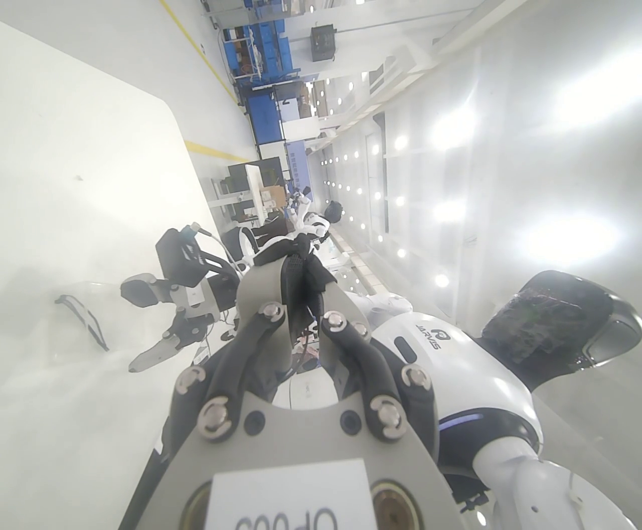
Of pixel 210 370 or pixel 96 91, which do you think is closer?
pixel 210 370

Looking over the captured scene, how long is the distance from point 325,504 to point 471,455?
0.491m

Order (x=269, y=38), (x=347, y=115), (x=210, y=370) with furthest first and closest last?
1. (x=347, y=115)
2. (x=269, y=38)
3. (x=210, y=370)

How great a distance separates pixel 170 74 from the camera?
226.0 centimetres

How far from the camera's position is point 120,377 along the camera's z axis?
1.103 ft

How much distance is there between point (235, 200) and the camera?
7.320ft

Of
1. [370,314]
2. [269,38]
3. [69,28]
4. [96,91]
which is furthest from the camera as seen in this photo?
[269,38]

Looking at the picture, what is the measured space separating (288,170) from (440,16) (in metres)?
4.114

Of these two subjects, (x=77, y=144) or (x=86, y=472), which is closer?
(x=86, y=472)

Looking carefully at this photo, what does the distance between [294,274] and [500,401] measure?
1.540 feet

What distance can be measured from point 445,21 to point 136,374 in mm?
6634

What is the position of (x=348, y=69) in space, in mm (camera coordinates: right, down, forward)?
(893, -4376, 5042)

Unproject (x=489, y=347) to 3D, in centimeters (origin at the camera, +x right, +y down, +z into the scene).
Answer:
(41.6, 19.3, 51.4)

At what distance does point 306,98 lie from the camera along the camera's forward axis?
6.052 meters

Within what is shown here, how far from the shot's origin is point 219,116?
11.945ft

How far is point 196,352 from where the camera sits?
54.8cm

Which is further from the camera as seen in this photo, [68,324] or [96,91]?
[96,91]

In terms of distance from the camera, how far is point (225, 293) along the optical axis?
315mm

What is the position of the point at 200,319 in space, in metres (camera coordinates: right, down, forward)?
(-0.146, 0.076, 0.302)

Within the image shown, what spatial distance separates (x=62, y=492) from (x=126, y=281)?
23.4 centimetres

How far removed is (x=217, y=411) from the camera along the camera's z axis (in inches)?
2.36

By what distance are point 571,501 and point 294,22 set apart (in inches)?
257.79

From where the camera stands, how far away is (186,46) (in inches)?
111.81
